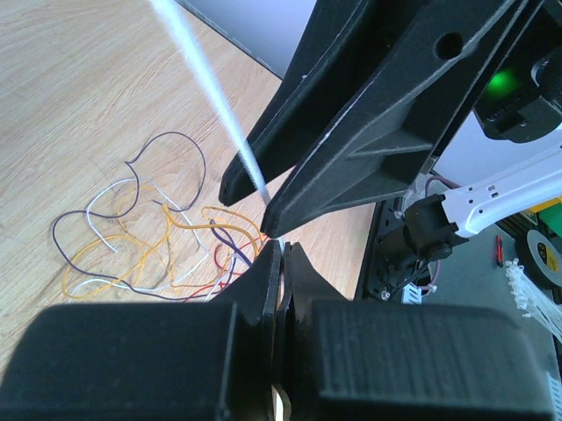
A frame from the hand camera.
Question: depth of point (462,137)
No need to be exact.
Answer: The depth is 0.76 meters.

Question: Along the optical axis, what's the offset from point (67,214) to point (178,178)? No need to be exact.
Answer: 0.10 meters more distance.

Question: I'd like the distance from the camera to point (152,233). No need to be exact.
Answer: Roughly 0.43 meters.

